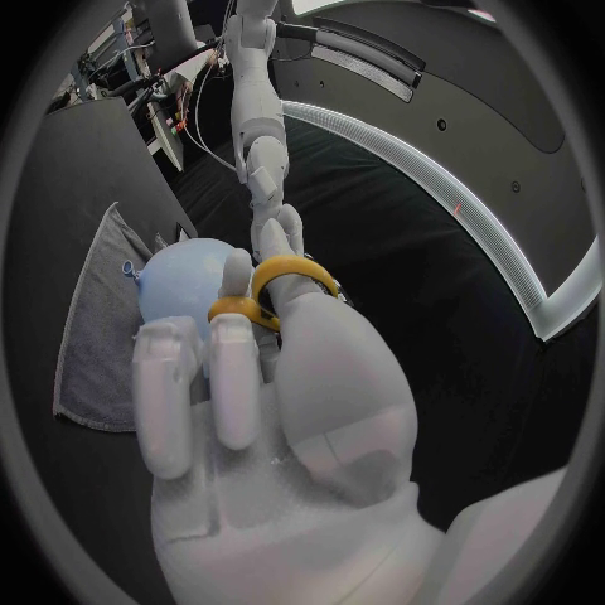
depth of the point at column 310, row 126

Maybe 1837 millimetres.

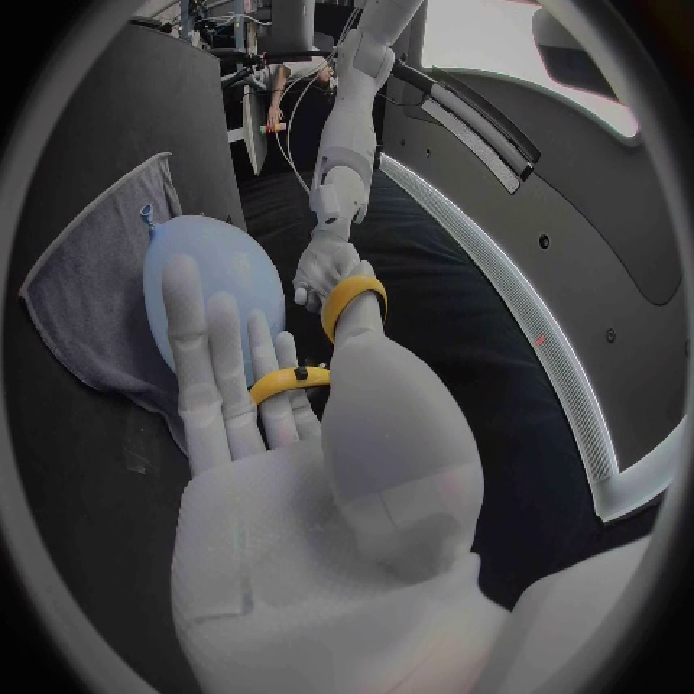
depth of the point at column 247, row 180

Maybe 2086 millimetres.

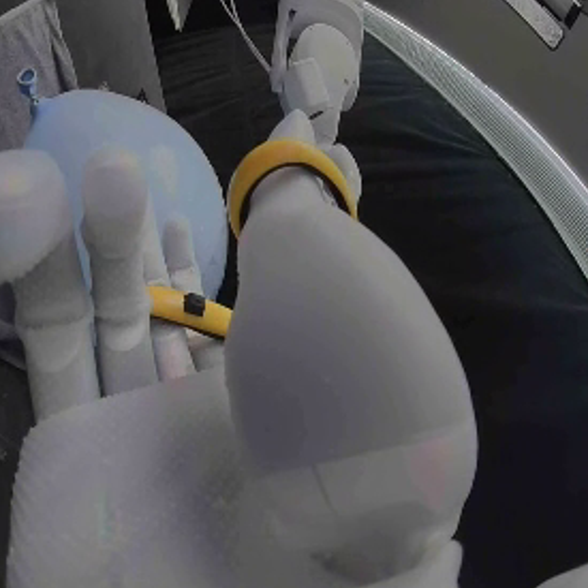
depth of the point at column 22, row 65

Maybe 146 millimetres.

